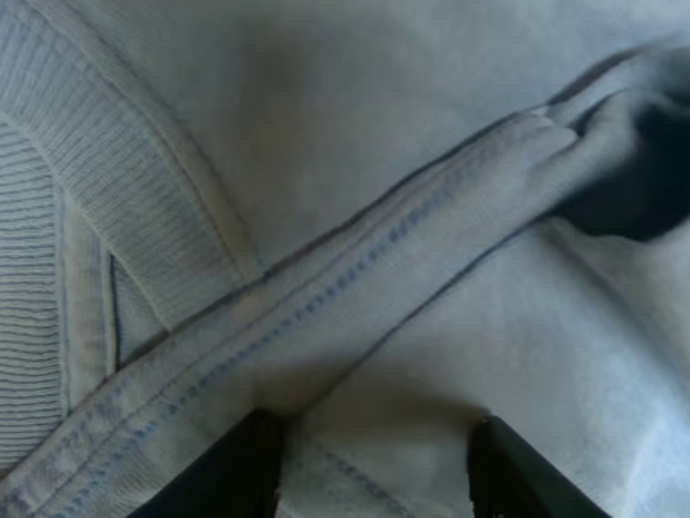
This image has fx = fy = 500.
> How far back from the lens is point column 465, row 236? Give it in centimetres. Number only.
8.9
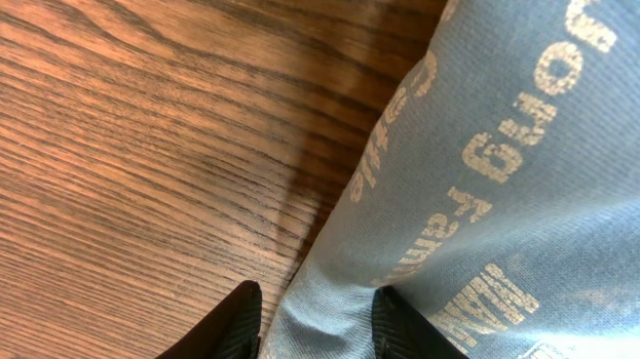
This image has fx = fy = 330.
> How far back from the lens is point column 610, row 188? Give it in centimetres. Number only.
6.9
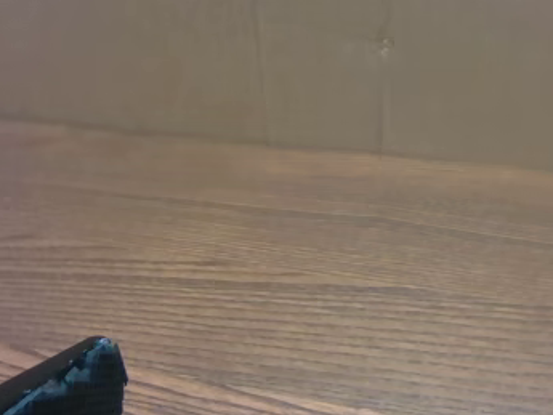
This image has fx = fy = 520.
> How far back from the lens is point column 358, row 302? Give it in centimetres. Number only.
39.2
